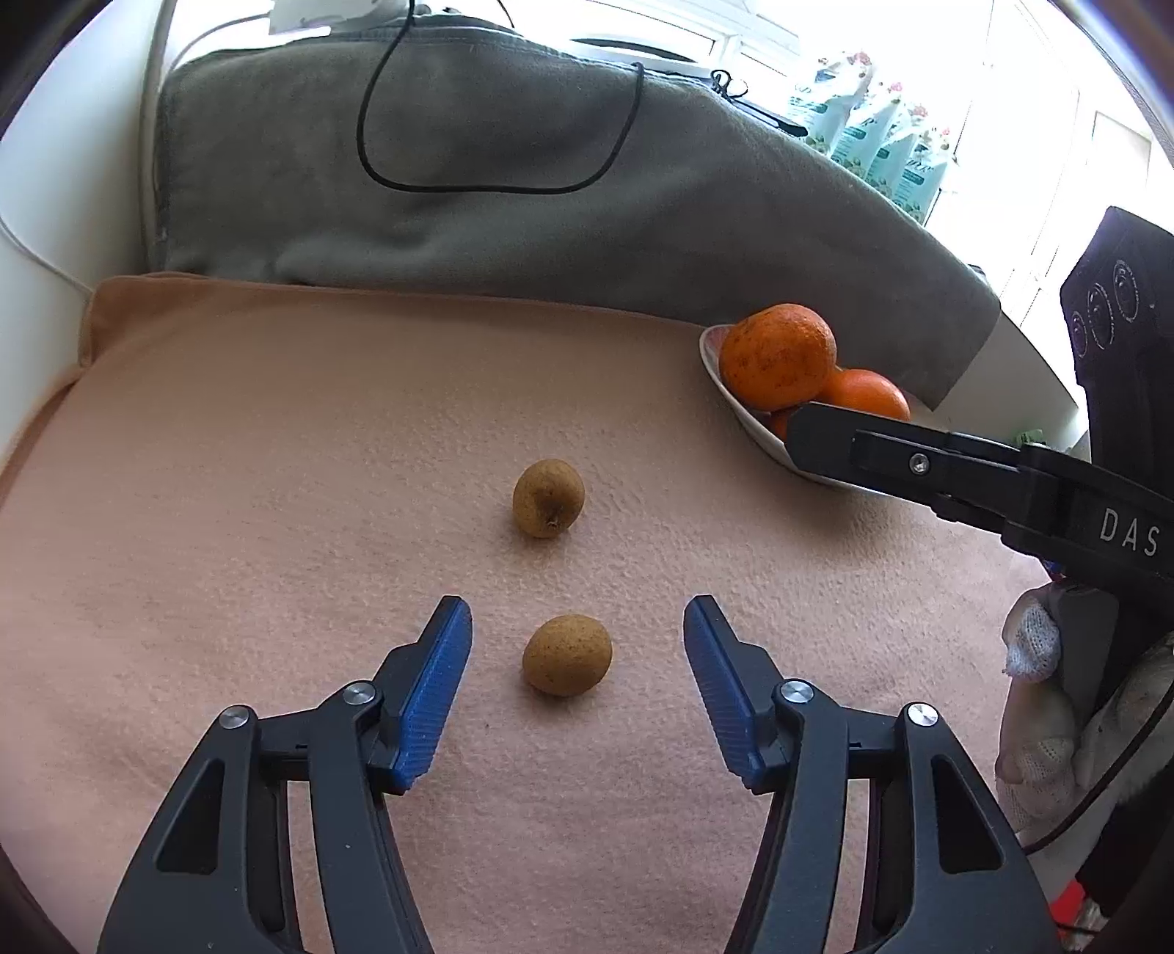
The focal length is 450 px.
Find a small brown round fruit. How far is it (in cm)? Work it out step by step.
Pixel: (569, 654)
Opposite edges: (523, 655), (611, 655)
Size in the image = 611 - 523 = 88 px
Real size ≈ 2.6 cm
Distance from the camera = focal length * real size / size in the image = 450 * 2.6 / 88 = 13.3 cm
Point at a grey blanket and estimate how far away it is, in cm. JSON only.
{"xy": [715, 216], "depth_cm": 25.1}
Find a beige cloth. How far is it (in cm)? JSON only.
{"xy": [250, 501], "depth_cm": 14.6}
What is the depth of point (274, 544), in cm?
13.8
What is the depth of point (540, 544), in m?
0.172
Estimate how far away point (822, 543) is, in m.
0.213
